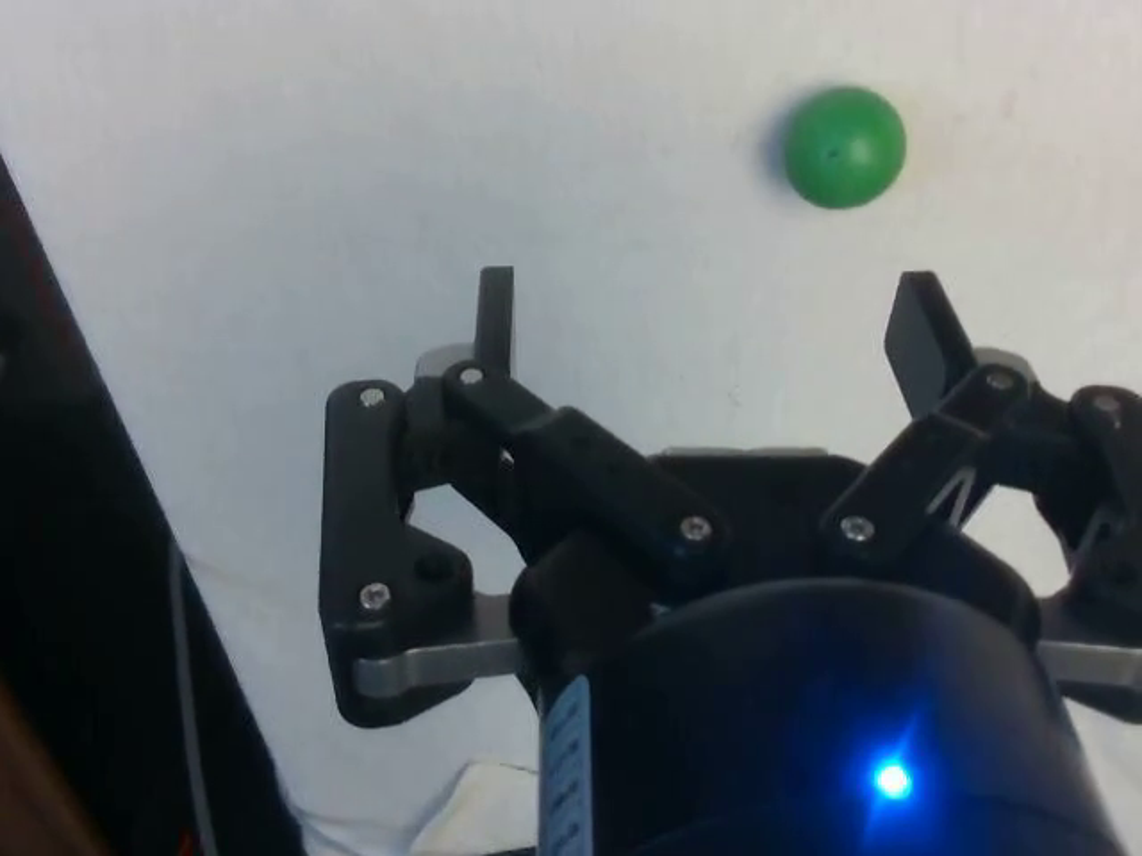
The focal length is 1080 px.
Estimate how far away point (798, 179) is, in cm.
40.2
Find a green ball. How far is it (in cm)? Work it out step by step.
Position in the image: (846, 143)
Opposite edges: (784, 148), (905, 148)
Apparent size = 905 - 784 = 121 px
Physical size: about 4.2 cm
Depth = focal length * physical size / apparent size = 1080 * 4.2 / 121 = 37.5 cm
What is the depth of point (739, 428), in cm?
51.9
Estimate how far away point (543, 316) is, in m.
0.487
